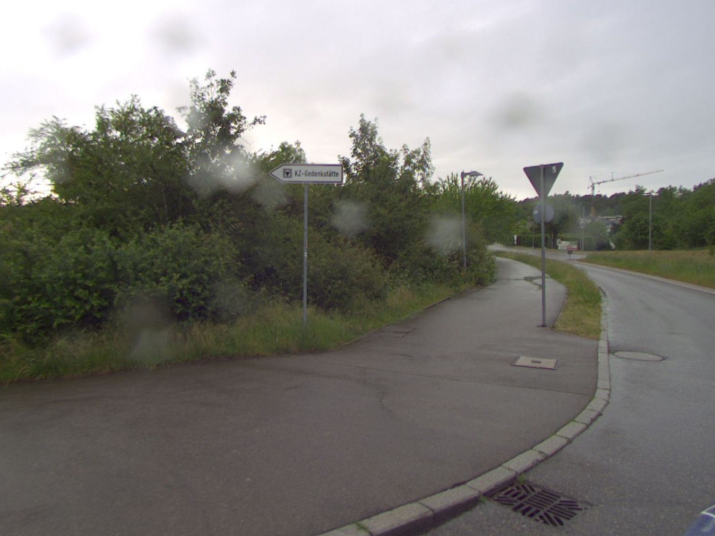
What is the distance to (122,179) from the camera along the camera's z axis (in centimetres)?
1160

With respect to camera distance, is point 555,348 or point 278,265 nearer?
point 555,348

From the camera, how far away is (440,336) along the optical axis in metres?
10.5

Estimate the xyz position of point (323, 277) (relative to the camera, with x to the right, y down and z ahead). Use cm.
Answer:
(-77, 19, 1160)

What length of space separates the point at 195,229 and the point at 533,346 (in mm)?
7428

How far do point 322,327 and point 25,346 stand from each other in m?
5.25

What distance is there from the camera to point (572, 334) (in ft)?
33.5

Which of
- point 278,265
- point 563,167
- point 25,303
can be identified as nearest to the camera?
point 25,303

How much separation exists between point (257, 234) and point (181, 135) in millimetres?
3411

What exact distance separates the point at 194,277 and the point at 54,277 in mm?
2519

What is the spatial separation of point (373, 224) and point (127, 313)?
32.7ft

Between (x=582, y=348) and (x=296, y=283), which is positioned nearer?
(x=582, y=348)

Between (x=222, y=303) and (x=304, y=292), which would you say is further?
(x=304, y=292)

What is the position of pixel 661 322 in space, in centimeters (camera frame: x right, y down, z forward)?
(672, 116, 1271)

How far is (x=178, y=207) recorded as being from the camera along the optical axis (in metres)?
12.6

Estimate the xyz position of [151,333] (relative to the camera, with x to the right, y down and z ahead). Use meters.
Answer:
(-3.80, 1.17, 9.37)

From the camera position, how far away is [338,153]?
25352mm

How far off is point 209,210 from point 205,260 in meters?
2.69

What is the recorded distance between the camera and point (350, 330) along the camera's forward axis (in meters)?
10.9

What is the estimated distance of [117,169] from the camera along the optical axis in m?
12.2

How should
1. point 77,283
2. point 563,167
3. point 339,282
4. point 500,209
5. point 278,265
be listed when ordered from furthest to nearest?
point 500,209
point 278,265
point 339,282
point 563,167
point 77,283

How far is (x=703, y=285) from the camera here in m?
24.5

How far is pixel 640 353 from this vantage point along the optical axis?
28.9 ft
